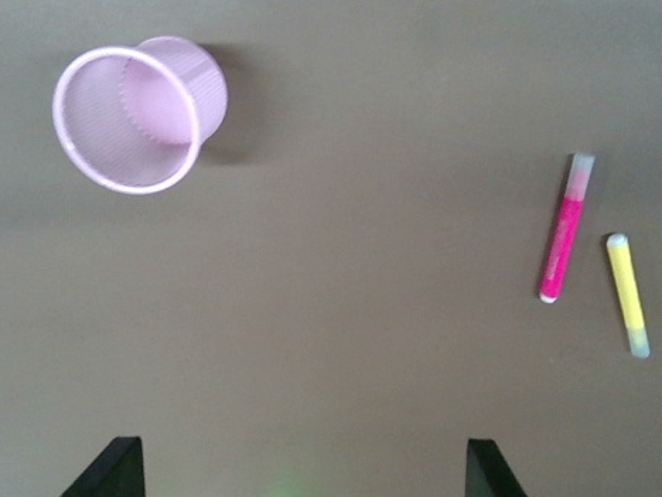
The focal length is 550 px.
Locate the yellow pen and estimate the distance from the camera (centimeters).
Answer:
[627, 295], 47.0 centimeters

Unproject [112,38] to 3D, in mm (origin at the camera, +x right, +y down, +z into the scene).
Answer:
(-161, -154, 409)

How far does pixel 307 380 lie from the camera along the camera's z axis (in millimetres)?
539

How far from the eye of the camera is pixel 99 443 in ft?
1.941

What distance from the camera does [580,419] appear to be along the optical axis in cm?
54.7

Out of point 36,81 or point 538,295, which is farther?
point 538,295

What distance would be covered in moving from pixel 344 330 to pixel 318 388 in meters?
0.074

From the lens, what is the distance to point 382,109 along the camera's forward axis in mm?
422

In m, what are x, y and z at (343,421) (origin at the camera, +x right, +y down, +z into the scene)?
(0.013, 0.178, 0.560)

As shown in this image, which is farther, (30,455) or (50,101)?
(30,455)

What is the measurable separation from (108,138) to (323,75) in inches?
6.34

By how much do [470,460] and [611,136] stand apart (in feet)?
1.181

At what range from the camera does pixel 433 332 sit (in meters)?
0.508

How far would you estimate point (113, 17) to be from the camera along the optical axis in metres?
0.402

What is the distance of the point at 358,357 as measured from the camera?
1.719ft

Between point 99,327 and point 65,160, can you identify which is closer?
point 65,160

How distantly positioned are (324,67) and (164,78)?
120mm

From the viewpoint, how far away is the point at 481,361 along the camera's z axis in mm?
521
